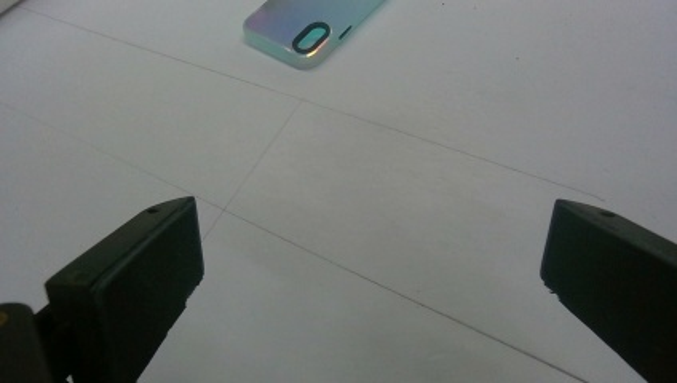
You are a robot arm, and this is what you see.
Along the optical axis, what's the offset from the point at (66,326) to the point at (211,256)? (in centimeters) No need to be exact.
~14 centimeters
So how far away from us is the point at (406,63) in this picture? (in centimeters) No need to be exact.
~25 centimeters
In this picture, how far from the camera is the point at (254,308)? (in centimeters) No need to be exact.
~18 centimeters
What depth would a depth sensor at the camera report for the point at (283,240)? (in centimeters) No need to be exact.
~19 centimeters
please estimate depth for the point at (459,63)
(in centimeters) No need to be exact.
~24 centimeters
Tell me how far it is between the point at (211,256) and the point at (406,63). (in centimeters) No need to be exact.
~18 centimeters
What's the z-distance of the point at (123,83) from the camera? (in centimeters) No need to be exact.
~27 centimeters
